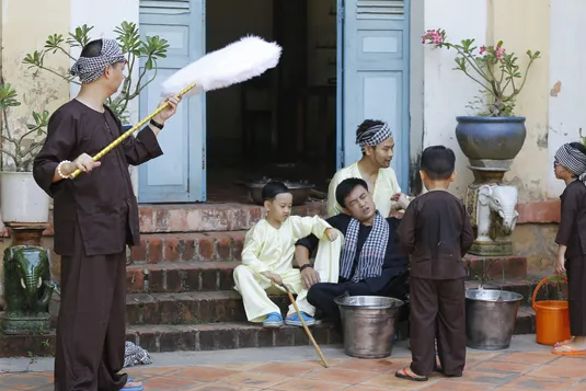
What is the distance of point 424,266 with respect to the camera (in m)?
6.81

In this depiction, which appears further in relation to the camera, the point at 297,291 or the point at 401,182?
the point at 401,182

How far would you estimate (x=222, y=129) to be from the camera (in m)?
17.3

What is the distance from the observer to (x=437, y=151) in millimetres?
6807

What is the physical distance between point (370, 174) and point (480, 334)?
1.46m

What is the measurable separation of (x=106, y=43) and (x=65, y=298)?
4.71ft

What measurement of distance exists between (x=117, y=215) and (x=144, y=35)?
3054mm

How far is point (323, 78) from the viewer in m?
16.3

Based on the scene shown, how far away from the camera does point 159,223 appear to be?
8.61 meters

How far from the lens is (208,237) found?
8.53 meters

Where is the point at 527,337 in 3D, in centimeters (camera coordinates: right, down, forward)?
(173, 105, 806)

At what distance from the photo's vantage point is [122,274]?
627 cm

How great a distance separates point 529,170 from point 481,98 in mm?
744

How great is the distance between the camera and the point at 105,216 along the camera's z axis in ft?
19.8

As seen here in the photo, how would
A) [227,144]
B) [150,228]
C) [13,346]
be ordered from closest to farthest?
[13,346], [150,228], [227,144]

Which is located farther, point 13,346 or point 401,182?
point 401,182

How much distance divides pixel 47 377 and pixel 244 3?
1105 cm

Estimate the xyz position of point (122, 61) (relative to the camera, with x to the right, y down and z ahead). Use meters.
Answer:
(-0.96, -0.75, 6.15)

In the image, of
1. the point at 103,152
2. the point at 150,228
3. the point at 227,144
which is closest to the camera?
the point at 103,152

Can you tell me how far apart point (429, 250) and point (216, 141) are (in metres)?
10.6

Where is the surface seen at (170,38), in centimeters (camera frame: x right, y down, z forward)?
(-99, -126, 887)

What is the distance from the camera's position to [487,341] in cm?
758

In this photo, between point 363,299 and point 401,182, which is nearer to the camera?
point 363,299
